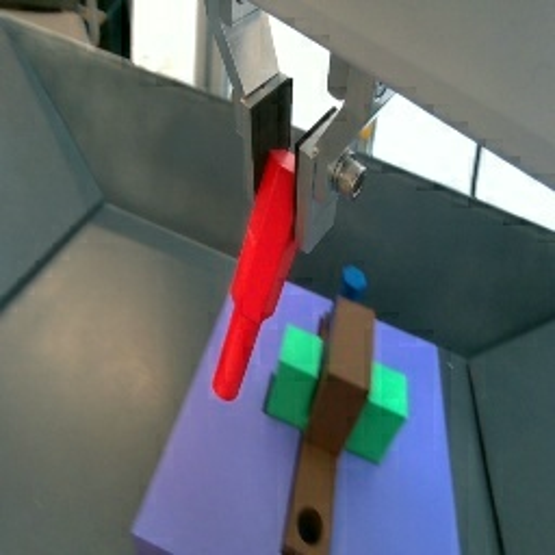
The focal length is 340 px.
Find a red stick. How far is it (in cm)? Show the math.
Location: (269, 250)
Edges: (238, 270), (282, 282)
Size in the image = √((282 − 238)² + (282 − 270)²) = 46 px
Actual size ≈ 2.1 cm
Distance = focal length × actual size ÷ size in the image = 340 × 2.1 ÷ 46 = 15.5 cm
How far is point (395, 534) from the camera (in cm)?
25.2
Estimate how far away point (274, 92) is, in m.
0.130
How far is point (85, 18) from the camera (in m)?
1.599
